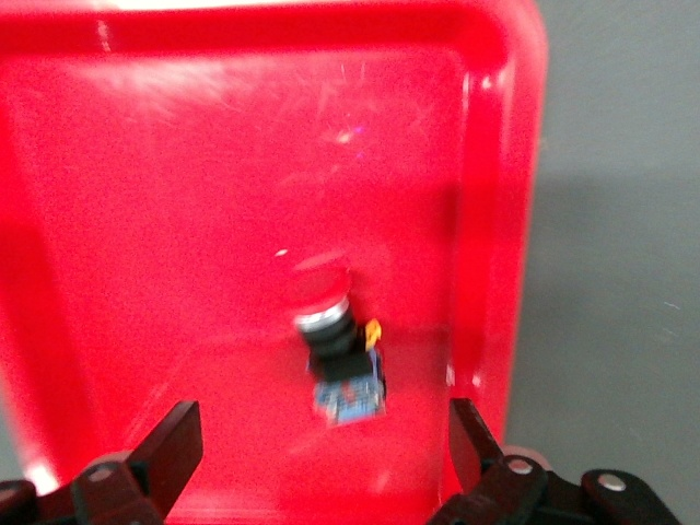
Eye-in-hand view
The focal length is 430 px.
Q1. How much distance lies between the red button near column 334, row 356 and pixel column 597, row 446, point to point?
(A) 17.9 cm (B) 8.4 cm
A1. A

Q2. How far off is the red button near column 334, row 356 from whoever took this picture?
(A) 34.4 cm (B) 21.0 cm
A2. B

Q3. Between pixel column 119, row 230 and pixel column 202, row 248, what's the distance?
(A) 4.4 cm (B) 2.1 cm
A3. A

